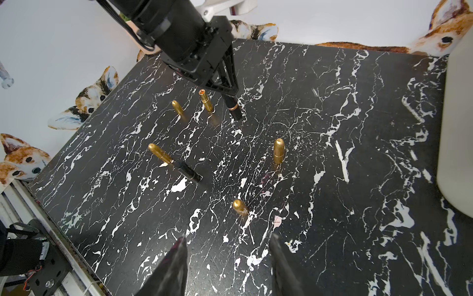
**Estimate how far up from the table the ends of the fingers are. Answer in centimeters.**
22.3 cm

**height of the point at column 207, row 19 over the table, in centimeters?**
24.0 cm

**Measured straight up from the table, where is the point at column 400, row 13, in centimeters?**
5.9 cm

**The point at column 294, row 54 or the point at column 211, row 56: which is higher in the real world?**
the point at column 211, row 56

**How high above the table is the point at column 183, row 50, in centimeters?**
23.4 cm

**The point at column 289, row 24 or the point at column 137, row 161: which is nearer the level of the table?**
the point at column 137, row 161

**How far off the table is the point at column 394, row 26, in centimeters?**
3.5 cm

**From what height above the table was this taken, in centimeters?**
32.8 cm

